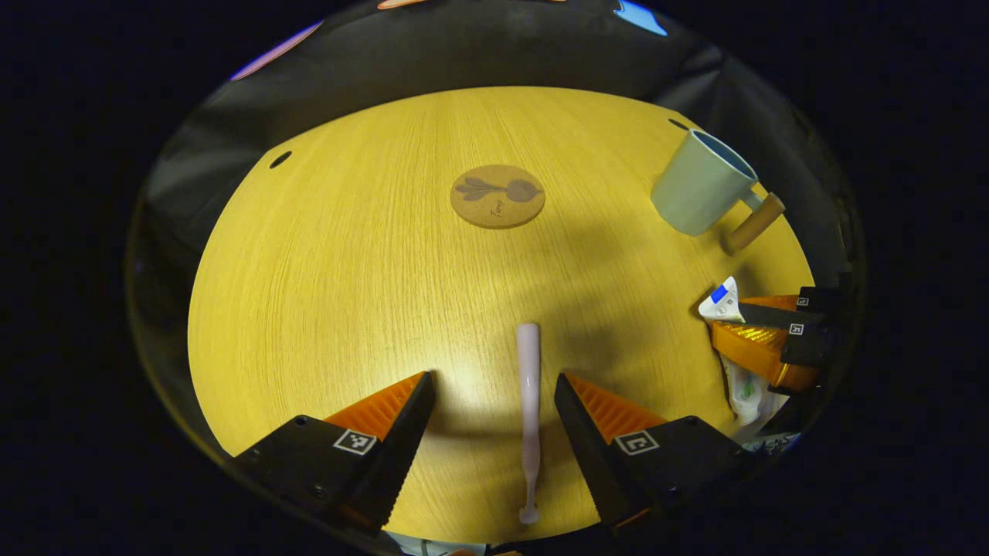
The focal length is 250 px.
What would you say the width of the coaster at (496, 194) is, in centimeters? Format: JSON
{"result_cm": 9.0}
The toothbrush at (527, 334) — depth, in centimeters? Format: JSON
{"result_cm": 16.6}
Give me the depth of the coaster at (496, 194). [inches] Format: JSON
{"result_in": 8.7}
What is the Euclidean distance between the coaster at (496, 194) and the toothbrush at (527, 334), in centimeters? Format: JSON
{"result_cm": 14.7}
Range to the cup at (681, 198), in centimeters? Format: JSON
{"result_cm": 18.4}
